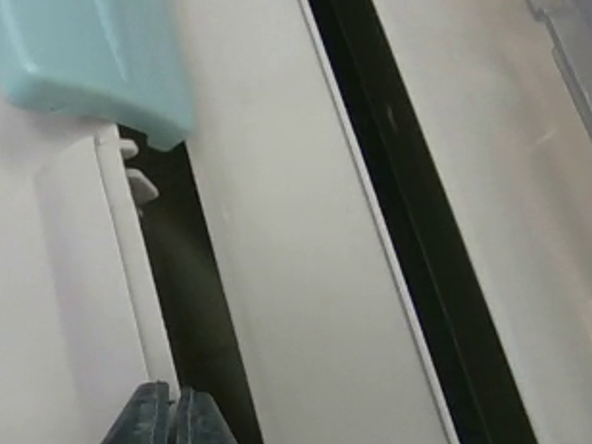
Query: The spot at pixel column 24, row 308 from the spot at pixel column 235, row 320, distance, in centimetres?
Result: 5.4 centimetres
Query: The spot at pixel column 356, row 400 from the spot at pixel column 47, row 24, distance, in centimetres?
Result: 11.1 centimetres
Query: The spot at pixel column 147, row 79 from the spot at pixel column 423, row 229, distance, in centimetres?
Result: 8.1 centimetres
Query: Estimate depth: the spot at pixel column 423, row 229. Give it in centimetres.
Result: 20.6 centimetres
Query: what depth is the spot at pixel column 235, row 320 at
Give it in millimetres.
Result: 192 millimetres
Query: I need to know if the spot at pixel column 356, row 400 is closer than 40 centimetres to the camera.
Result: Yes
